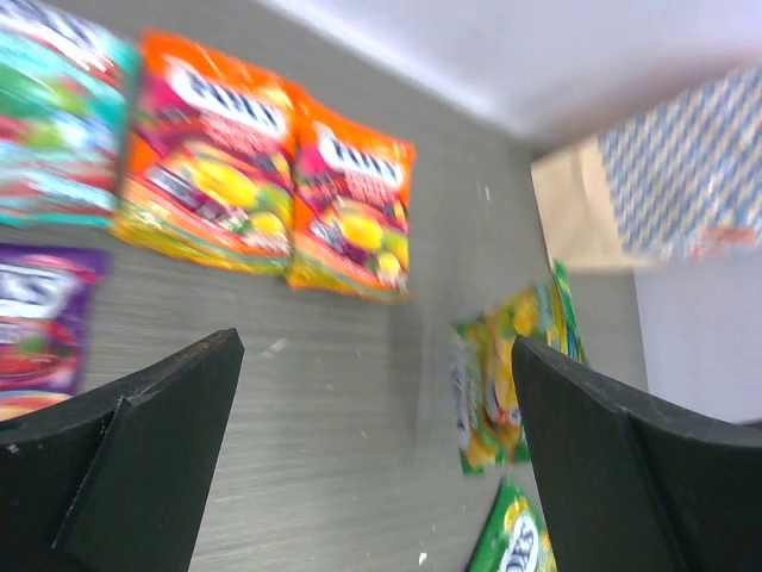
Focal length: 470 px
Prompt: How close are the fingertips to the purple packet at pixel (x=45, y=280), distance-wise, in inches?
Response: 9.2 in

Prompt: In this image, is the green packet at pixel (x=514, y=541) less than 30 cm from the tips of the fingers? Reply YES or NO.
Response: NO

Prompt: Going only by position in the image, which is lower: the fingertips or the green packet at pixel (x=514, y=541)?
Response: the green packet at pixel (x=514, y=541)

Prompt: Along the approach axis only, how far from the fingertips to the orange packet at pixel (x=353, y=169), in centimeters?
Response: 27.8 cm

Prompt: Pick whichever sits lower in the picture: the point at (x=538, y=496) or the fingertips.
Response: the point at (x=538, y=496)

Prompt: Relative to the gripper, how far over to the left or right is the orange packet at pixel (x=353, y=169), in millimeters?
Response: 25 mm left

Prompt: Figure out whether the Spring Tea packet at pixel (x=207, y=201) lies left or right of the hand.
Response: left

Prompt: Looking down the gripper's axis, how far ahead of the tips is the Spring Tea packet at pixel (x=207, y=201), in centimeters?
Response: 18.5 cm

